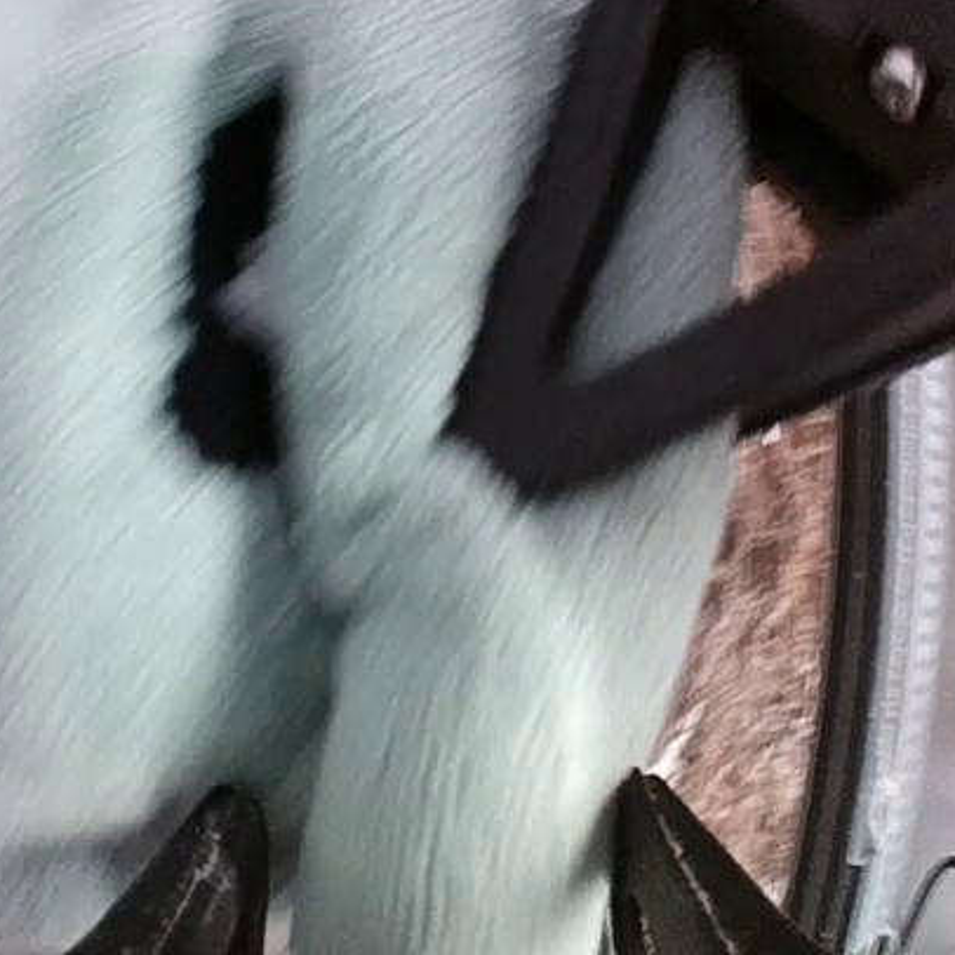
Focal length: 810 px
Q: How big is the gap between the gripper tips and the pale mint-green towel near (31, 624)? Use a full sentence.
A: Right now, the pale mint-green towel is 2.2 in from the gripper tips.
